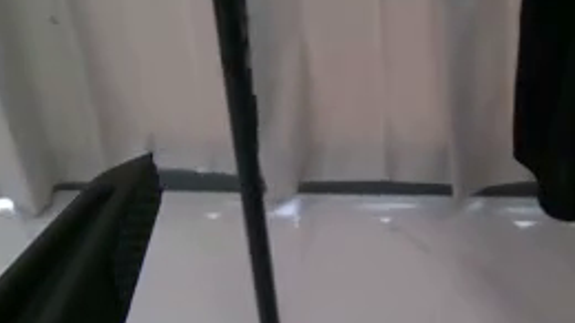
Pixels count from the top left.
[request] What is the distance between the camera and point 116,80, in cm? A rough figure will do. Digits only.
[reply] 161
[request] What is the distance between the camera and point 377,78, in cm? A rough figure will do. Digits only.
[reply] 151
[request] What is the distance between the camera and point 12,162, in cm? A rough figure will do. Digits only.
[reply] 158
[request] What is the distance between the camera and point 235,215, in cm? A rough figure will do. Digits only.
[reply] 154
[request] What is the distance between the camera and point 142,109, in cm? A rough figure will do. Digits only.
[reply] 164
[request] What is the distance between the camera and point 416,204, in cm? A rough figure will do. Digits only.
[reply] 153
